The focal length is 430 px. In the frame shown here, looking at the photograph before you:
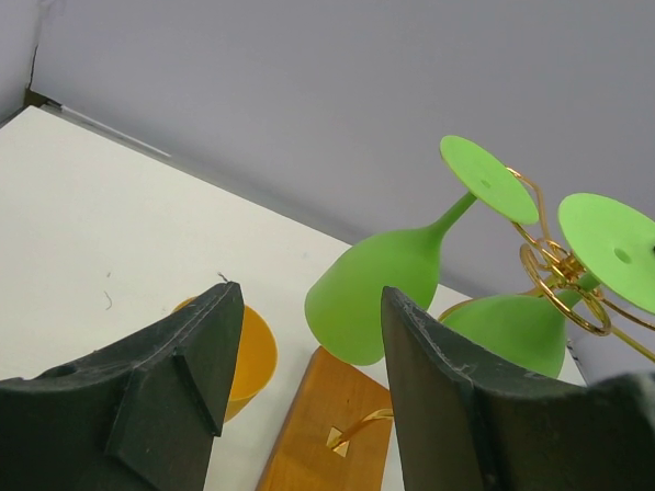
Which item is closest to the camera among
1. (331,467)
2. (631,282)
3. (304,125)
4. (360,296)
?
(631,282)

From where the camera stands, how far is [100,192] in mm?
549

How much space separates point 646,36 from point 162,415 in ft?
2.44

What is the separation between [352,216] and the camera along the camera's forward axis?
2.564 ft

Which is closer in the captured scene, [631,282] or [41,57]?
[631,282]

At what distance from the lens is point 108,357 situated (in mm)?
83

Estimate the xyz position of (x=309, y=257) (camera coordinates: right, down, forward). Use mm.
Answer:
(-28, 18, 686)

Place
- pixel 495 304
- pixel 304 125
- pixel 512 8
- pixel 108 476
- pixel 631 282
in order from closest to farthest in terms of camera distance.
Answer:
1. pixel 108 476
2. pixel 631 282
3. pixel 495 304
4. pixel 512 8
5. pixel 304 125

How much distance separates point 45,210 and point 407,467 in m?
0.53

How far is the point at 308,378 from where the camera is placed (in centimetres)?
49.7

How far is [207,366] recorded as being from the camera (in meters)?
0.11

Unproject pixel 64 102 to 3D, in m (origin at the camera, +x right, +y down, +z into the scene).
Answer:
(-0.394, -0.214, 0.632)

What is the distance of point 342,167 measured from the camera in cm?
71.2

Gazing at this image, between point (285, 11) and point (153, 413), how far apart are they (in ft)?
1.91

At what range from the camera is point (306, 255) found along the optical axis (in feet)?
2.23

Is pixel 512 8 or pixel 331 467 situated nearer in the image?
pixel 331 467

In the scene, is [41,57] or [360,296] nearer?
[360,296]

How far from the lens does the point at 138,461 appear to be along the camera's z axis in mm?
69

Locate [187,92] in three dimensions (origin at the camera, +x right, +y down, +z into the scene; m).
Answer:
(-0.206, -0.224, 0.625)

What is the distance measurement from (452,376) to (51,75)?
72.7 cm

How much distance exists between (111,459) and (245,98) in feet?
2.06

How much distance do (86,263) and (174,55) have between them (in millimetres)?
313

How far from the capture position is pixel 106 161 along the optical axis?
59.3 cm
